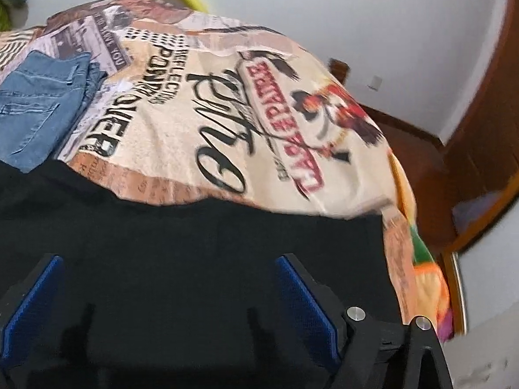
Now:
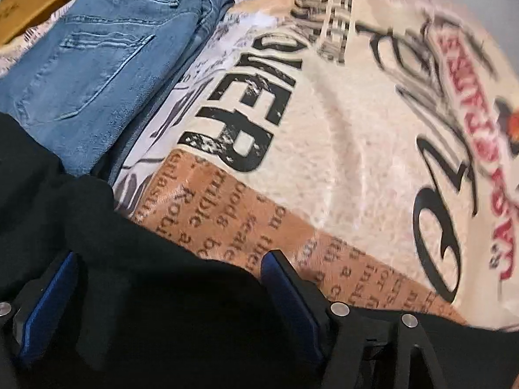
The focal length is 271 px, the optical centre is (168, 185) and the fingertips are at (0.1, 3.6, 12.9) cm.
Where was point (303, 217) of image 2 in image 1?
[138, 171]
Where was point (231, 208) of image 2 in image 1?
[103, 172]
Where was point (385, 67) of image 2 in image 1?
[200, 97]
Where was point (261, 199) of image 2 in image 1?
[116, 166]
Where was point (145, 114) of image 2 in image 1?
[59, 146]
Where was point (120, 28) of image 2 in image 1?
[37, 100]
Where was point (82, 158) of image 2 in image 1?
[33, 165]
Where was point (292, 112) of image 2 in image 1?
[129, 130]
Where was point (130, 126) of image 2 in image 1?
[53, 152]
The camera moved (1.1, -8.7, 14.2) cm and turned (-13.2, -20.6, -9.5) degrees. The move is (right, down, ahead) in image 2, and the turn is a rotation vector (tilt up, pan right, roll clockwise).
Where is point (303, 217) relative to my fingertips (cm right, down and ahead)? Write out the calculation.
Same point in image 1: (138, 171)
Lens distortion: significant, but it mostly cancels in the depth
Corrected for the turn = (138, 171) rotated by (13.2, 20.6, 9.5) degrees = (246, 108)
Parallax in y = 108 − 217 = -109 px
Pixels from centre = 108 − 185 = -77 px
Depth = (focal length × move down − pixels from centre × move ahead) / parallax = (271 × (-8.7) − (-77) × 14.2) / (-109) = (-2357.7 − (-1093.4)) / (-109) = -1264.3 / (-109) = 11.6 cm
Right of the camera ≈ 6.3 cm
Down from the camera ≈ 1.5 cm
Offset = (right, down, depth) − fingertips = (6.3, 1.5, 11.6) − (0.1, 3.6, 12.9) = (6.2, -2.1, -1.3) cm
Would the fingertips close on that exact spot? no
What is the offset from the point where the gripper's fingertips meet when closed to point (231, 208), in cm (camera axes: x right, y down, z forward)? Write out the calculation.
Same point in image 1: (103, 172)
Lens distortion: small
Corrected for the turn = (103, 172) rotated by (13.2, 20.6, 9.5) degrees = (210, 105)
Parallax in y = 105 − 208 = -103 px
Pixels from centre = 105 − 185 = -80 px
Depth = (focal length × move down − pixels from centre × move ahead) / parallax = (271 × (-8.7) − (-80) × 14.2) / (-103) = (-2357.7 − (-1136)) / (-103) = -1221.7 / (-103) = 11.9 cm
Right of the camera = (x − centre x) × depth / focal length = (231 − 168) × 11.9 / 271 = 2.8 cm
Down from the camera = (y − centre y) × depth / focal length = (208 − 185) × 11.9 / 271 = 1.0 cm
Offset = (right, down, depth) − fingertips = (2.8, 1.0, 11.9) − (0.1, 3.6, 12.9) = (2.7, -2.6, -1.0) cm
Would the fingertips close on that exact spot? no
